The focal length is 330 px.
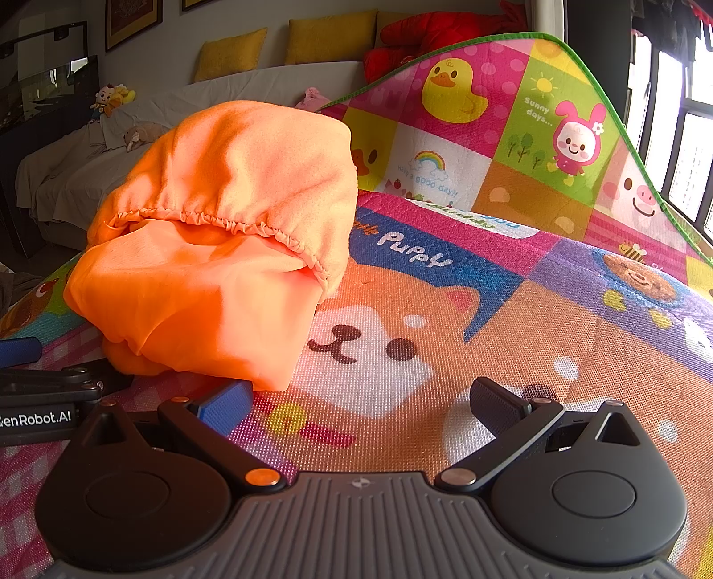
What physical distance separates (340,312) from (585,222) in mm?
460

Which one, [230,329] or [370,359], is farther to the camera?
[370,359]

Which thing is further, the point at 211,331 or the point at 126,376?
the point at 126,376

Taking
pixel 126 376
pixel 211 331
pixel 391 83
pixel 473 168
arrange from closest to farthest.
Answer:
pixel 211 331 < pixel 126 376 < pixel 473 168 < pixel 391 83

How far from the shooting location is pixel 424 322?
0.657 ft

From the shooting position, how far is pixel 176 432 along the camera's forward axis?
7.1 centimetres

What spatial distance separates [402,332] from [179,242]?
139 millimetres

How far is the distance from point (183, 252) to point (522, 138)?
508 millimetres

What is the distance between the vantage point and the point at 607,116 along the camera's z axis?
36.2cm

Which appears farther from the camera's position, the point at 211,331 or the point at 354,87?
the point at 354,87

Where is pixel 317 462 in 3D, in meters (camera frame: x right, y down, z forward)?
(-0.020, 0.074, 0.137)

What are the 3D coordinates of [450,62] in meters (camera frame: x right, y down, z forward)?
(0.151, -0.401, 0.443)

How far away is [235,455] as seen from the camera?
0.063m

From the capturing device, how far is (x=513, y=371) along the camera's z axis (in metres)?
0.168

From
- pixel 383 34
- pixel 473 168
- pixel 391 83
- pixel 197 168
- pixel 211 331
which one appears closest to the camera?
pixel 211 331

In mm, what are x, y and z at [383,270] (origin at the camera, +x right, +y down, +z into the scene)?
(16, -21, 244)

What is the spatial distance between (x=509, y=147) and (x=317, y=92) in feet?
2.961

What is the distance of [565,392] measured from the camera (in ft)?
0.499

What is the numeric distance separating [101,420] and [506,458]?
10.2 cm

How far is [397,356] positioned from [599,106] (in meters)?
0.526

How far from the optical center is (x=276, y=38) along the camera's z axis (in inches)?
46.31

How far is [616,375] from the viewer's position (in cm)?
15.3

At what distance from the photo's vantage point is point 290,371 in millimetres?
160
